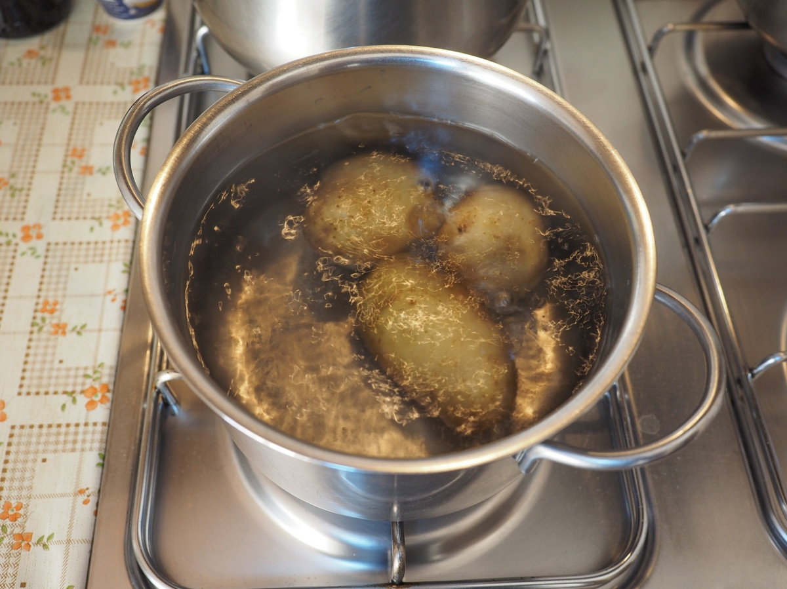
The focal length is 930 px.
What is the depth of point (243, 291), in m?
0.424
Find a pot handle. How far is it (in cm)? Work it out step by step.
Location: (666, 440)
Edge pixels: (523, 472), (719, 344)
Size in the image = √((719 − 523)² + (472 − 344)²) = 234 px
True size ≈ 8.6 cm
Distance = focal length × true size ÷ size in the image = 930 × 8.6 ÷ 234 = 34.2 cm
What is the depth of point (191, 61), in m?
0.566
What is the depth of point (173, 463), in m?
0.443
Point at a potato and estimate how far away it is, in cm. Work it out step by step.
Location: (437, 344)
Edge pixels: (374, 270), (500, 419)
Size in the image = √((500 − 374)² + (419 − 270)²) = 195 px
True size ≈ 8.6 cm
Distance = focal length × true size ÷ size in the image = 930 × 8.6 ÷ 195 = 41.0 cm
